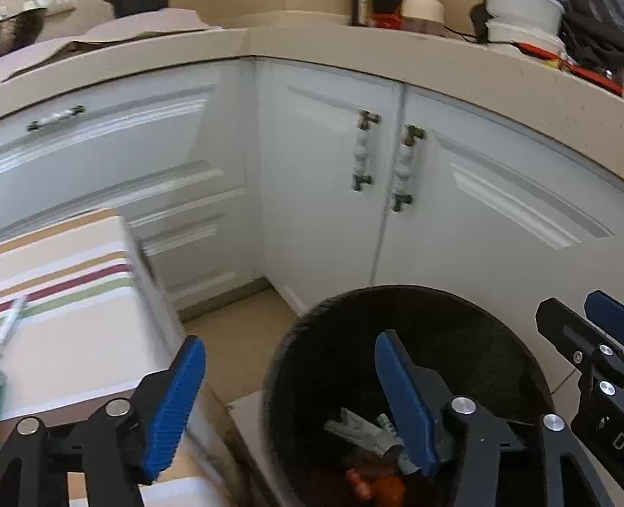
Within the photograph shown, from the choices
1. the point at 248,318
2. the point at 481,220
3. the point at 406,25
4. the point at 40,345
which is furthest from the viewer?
the point at 248,318

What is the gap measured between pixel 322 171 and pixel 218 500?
51.9cm

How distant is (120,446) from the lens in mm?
59

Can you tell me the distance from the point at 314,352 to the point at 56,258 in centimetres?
27.2

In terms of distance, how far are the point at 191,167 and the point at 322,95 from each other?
13.31 inches

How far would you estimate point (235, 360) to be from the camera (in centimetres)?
85.4

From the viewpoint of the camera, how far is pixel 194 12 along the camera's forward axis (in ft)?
1.981

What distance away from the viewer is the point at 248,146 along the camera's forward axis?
28.51 inches

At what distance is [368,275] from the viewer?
563 millimetres

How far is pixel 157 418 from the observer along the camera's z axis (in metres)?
0.072

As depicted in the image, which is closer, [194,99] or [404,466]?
[404,466]

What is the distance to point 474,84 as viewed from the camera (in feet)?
0.857

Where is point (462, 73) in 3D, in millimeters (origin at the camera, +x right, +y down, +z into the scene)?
(150, -175, 266)

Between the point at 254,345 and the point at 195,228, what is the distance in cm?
36.6

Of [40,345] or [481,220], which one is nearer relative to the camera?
[40,345]

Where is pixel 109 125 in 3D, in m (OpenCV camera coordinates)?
(-0.379, -0.246, 0.511)

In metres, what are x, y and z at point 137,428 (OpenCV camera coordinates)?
(-0.044, 0.045, 0.068)

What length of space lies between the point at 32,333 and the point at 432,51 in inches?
17.36

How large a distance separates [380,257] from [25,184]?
26.48 inches

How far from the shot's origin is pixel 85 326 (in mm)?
191

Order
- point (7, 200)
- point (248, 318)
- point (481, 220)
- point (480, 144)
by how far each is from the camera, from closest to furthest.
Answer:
1. point (480, 144)
2. point (481, 220)
3. point (7, 200)
4. point (248, 318)

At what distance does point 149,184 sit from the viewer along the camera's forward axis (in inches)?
24.89
